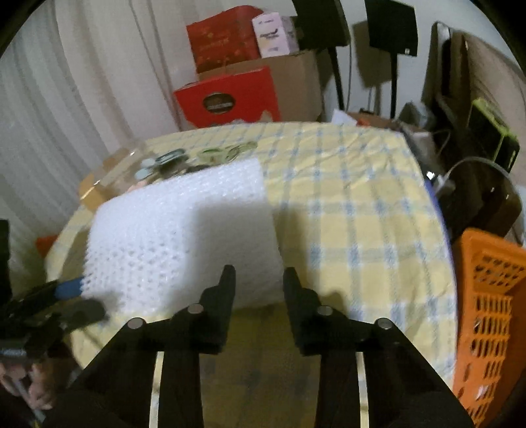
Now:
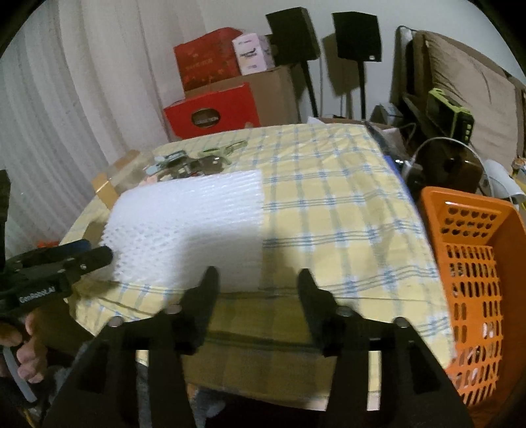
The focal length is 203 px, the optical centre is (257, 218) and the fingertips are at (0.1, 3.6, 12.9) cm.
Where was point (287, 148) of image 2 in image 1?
[307, 158]
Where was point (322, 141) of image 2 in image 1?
[351, 153]
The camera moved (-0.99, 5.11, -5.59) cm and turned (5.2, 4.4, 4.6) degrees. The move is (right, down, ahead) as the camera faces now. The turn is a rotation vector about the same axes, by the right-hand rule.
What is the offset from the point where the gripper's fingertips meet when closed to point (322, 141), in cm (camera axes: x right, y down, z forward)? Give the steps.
In image 1: (351, 153)
Lens distortion: large, but it mostly cancels out here
Corrected for the turn = (351, 153) rotated by (-5.2, -4.4, -4.6) degrees = (326, 168)
Shift in y = 168 - 141 = 27 px
Pixels from centre = 168 - 218 = -50 px
Depth = (focal length × move down - pixels from centre × move ahead) / shift = (203 × 5.11 - (-50) × (-5.59)) / 27 = (1037.33 - 279.5) / 27 = 757.83 / 27 = 28.1 cm
Right of the camera ≈ 9.7 cm
Down from the camera ≈ -11.7 cm
Offset = (right, down, depth) - fingertips = (9.7, -11.7, 28.1) - (0.1, 3.6, 12.9) = (9.6, -15.3, 15.2) cm
Between the fingers? no
